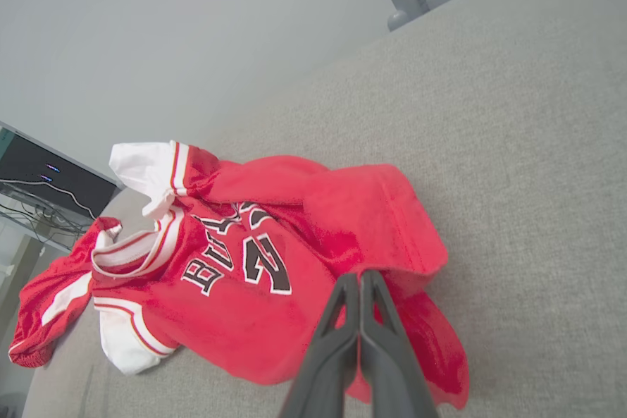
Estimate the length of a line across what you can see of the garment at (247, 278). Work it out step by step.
True size ≈ 15.3 cm
Edges: (238, 376), (260, 159)
Size in pixels = √((260 - 238)² + (376 - 159)²) = 218 px
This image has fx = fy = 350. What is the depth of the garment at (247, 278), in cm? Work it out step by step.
Depth = focal length · true size / size in pixels = 350 · 15.3 / 218 = 24.6 cm
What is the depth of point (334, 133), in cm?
31.0
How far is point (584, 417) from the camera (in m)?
0.14
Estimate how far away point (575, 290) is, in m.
0.16
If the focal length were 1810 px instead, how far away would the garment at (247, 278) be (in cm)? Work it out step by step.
Depth = focal length · true size / size in pixels = 1810 · 15.3 / 218 = 127.0 cm
